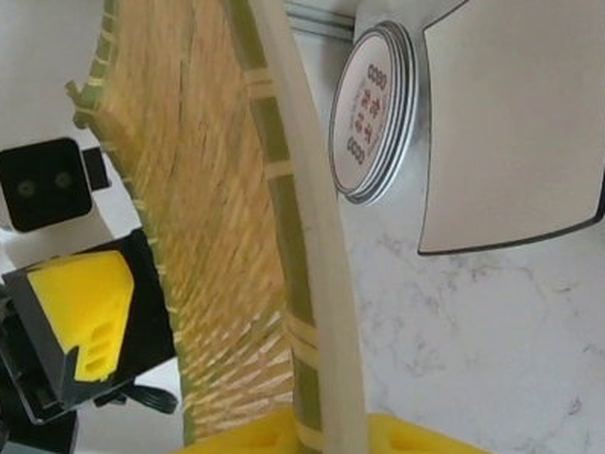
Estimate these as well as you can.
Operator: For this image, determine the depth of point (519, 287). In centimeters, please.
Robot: 41.6 centimeters
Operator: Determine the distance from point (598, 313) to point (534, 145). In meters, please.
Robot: 0.126 meters
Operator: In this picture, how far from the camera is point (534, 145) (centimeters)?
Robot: 40.7 centimeters
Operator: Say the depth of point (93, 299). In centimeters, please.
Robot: 22.7 centimeters
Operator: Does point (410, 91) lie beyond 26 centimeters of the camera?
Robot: Yes
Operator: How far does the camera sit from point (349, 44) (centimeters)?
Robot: 88.8 centimeters
